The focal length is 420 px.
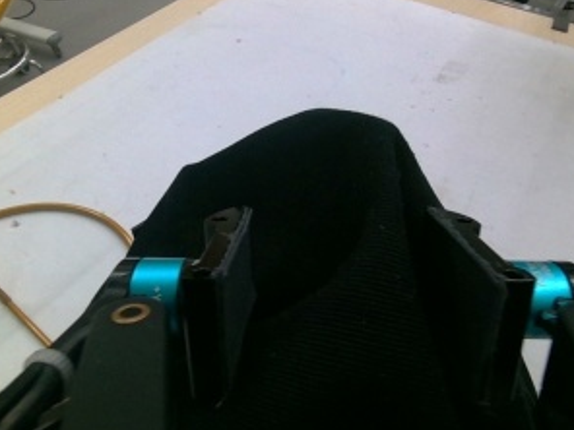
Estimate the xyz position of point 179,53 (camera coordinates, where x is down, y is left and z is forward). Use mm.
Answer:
(-170, 113, 447)

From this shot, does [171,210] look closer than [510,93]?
Yes

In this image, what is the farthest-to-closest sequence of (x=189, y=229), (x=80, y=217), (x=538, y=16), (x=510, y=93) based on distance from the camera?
(x=538, y=16) → (x=510, y=93) → (x=80, y=217) → (x=189, y=229)

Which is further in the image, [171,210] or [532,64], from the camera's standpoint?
[532,64]

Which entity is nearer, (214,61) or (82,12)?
(214,61)

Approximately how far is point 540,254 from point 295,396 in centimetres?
27.3

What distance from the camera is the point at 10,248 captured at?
0.931 ft

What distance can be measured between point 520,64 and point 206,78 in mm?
344

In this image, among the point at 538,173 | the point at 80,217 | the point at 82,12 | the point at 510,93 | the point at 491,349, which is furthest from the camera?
the point at 82,12

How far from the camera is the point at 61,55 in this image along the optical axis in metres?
1.576

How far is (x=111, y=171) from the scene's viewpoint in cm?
33.3

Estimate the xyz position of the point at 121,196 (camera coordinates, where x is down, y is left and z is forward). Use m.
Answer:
(-0.014, 0.124, 0.317)

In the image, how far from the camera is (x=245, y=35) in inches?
18.75

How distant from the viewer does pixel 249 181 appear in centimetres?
16.2

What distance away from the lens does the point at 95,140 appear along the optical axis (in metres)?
0.355

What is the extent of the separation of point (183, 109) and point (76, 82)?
0.113 meters

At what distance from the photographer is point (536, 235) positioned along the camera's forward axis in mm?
307

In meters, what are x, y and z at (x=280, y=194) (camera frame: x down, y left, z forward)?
(-0.008, 0.002, 0.159)

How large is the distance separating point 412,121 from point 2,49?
1.535m

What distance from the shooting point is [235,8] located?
516mm

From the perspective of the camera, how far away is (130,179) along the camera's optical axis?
32.9 cm

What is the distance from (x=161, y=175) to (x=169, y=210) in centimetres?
17.8

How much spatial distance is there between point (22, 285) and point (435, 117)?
14.11 inches
